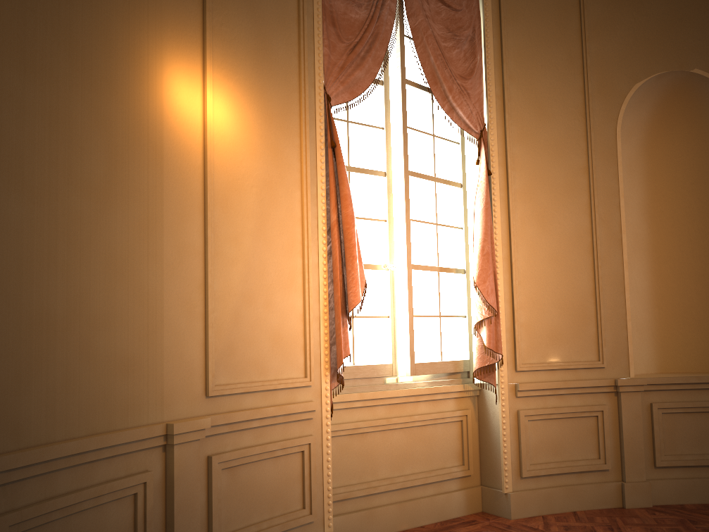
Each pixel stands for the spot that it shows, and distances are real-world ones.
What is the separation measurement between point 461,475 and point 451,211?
6.01 feet

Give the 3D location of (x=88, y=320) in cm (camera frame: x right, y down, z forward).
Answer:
(-97, 20, 232)

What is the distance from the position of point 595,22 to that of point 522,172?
133 centimetres

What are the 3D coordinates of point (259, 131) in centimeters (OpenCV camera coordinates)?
(-49, -69, 329)

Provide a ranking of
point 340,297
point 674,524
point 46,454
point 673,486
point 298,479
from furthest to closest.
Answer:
point 673,486 → point 674,524 → point 340,297 → point 298,479 → point 46,454

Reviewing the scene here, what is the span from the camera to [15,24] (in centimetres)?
213

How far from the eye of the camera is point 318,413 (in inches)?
133

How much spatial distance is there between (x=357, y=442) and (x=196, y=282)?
1577 millimetres

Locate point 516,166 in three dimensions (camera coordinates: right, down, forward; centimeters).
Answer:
(114, -70, 438)

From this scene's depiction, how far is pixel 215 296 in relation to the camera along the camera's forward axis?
2.94 meters

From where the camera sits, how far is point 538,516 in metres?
4.06

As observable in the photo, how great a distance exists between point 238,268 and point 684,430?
3361mm

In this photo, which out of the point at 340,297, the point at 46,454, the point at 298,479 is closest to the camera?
the point at 46,454

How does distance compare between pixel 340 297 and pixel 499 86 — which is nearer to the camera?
pixel 340 297

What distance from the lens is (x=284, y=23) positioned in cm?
351

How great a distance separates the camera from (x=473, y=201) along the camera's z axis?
4.49 meters

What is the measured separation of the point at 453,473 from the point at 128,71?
10.2 ft

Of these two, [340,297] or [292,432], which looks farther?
[340,297]

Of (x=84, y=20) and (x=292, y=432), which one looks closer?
(x=84, y=20)

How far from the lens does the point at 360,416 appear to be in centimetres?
385

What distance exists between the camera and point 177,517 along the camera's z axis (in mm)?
2569

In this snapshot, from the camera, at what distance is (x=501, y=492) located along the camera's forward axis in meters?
4.08

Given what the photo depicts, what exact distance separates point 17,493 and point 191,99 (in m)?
1.78
